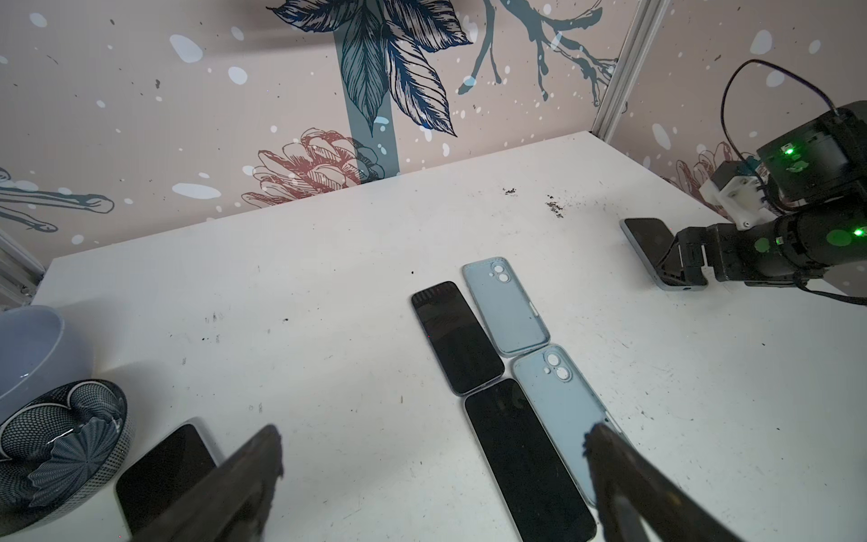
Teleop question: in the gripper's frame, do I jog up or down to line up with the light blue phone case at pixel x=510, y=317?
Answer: down
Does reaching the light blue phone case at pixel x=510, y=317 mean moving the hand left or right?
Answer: right
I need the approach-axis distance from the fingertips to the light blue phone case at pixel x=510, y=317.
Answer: 288 millimetres
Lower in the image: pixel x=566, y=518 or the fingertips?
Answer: pixel x=566, y=518
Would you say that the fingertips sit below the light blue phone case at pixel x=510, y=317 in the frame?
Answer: yes
